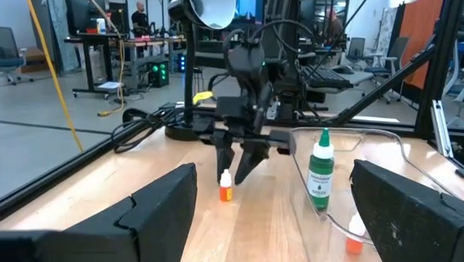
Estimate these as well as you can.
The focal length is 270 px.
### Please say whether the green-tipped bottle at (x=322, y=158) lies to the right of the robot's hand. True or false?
true

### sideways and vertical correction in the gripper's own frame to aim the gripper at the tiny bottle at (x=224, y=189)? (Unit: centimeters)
Aligning the claw with the tiny bottle at (x=224, y=189) in the tool frame takes 4.6 cm to the left and 19.1 cm down.

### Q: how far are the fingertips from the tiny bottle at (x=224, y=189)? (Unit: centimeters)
It's 33.1 cm.

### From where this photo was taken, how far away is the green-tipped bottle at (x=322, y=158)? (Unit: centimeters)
Its depth is about 38.5 cm.

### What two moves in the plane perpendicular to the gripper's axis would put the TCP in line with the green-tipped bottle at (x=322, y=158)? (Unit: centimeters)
Move 9.6 cm to the right and 12.6 cm down.

